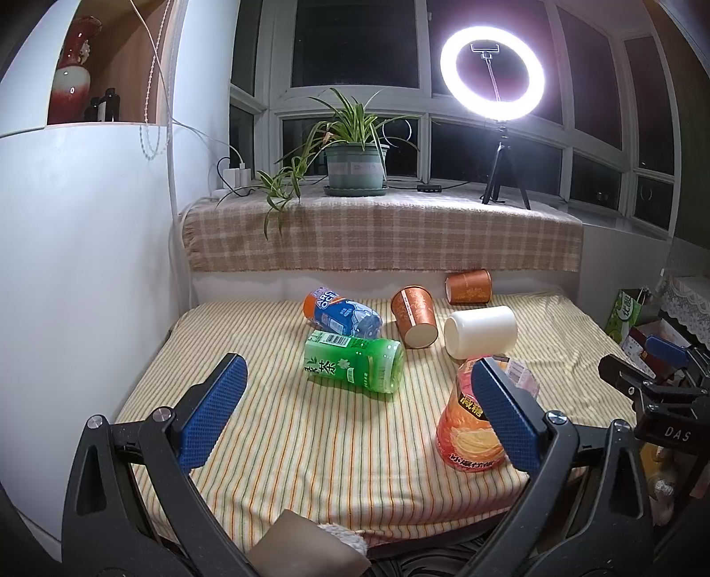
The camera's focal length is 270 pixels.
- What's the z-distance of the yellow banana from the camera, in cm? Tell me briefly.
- I can't spot any yellow banana.
- Where in the image can you see a white cup?
- x=482, y=332
- distance from camera to the blue bottle, in cm? Tell me briefly.
- Around 40.2 centimetres.
- I'd like to know which is nearer the camera: the green tea bottle or point x=459, y=255. Tell me briefly.
- I'd say the green tea bottle.
- How far from the camera would you say the orange snack tub is, in cm? Tell me briefly.
- 19.4 centimetres from the camera.
